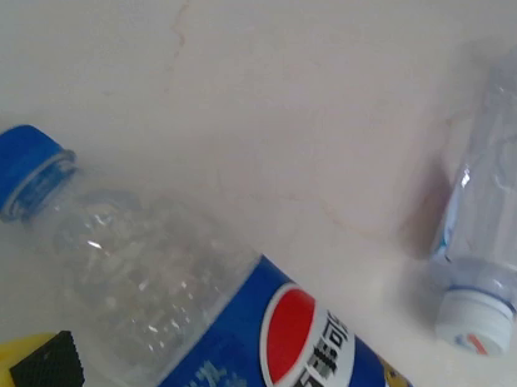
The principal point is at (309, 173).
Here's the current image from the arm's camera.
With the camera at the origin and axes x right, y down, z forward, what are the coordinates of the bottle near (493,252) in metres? (0.083, 0.035, 0.221)
